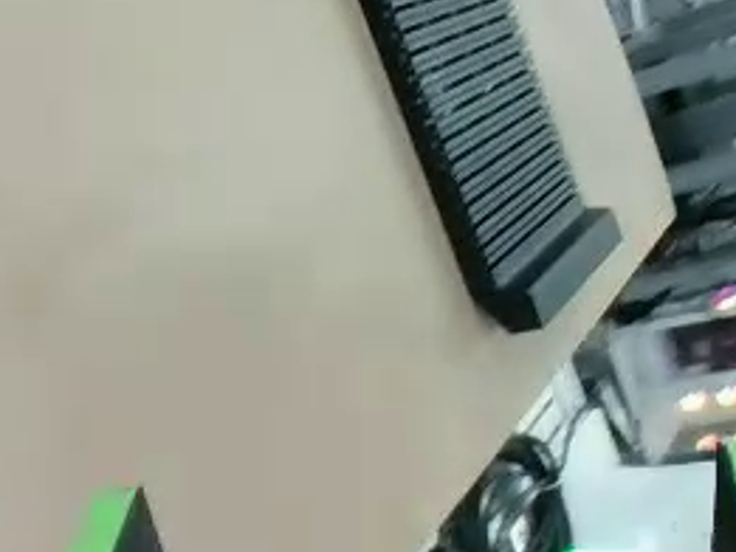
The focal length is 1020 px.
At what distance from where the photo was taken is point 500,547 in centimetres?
88.7

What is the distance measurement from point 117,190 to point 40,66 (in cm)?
7.0

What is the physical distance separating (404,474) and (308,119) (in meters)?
0.223

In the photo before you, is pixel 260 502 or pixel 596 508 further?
pixel 596 508

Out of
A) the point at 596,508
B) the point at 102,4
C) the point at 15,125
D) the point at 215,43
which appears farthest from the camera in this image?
the point at 596,508

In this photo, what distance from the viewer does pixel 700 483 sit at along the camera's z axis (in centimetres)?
91.4

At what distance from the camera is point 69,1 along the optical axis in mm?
476

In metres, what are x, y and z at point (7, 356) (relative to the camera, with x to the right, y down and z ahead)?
(-0.154, 0.036, 0.418)

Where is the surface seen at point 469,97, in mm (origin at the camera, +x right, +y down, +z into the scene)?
(72, -127, 717)

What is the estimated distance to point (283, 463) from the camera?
0.539 metres

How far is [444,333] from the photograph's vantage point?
26.58 inches

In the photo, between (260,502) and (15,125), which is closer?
(15,125)

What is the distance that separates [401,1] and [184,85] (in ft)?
0.679

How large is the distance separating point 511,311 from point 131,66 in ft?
1.072

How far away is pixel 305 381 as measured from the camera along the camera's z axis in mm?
564

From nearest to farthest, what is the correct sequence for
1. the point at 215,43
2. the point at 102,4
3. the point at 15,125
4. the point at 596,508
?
1. the point at 15,125
2. the point at 102,4
3. the point at 215,43
4. the point at 596,508

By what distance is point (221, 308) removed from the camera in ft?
1.724

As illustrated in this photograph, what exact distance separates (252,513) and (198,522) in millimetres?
37

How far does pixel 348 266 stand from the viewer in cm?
61.1

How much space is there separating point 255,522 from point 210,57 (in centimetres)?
25.1

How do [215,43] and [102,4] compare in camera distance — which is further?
[215,43]

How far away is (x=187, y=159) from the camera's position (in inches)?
20.67

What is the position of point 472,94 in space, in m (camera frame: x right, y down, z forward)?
(0.075, -0.130, 0.722)
